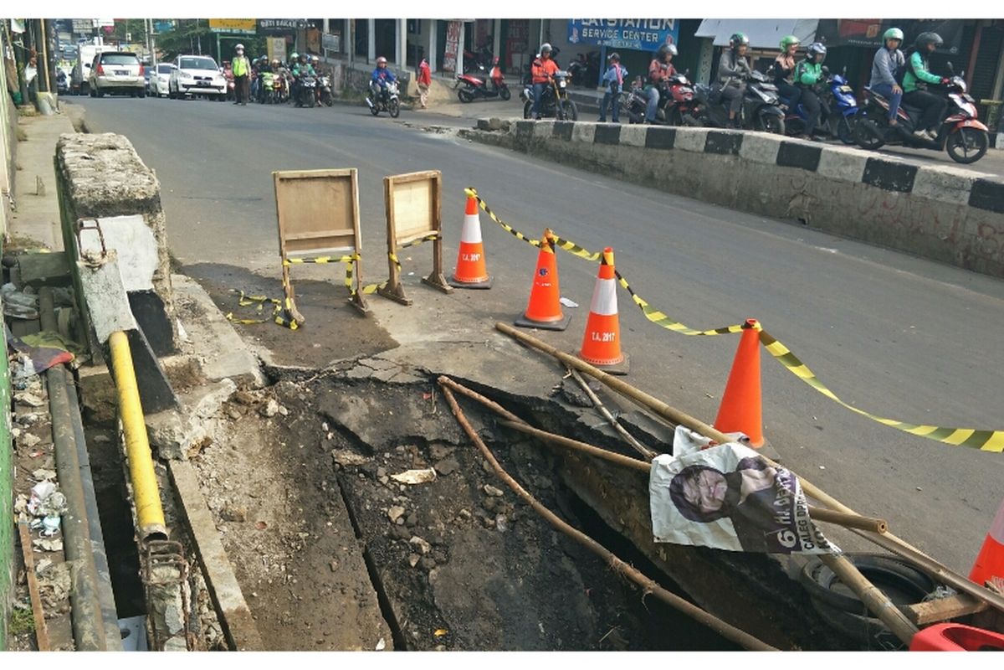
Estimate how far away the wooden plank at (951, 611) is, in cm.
287.3
